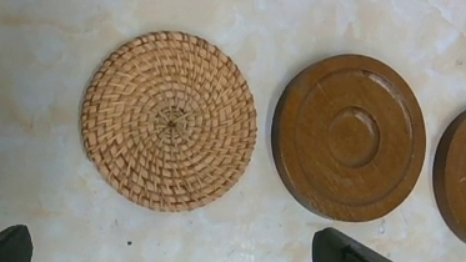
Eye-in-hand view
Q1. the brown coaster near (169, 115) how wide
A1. 10.4 centimeters.

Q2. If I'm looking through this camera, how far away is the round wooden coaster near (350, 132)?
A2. 31.8 centimeters.

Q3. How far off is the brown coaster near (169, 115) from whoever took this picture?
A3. 29.0 centimeters.

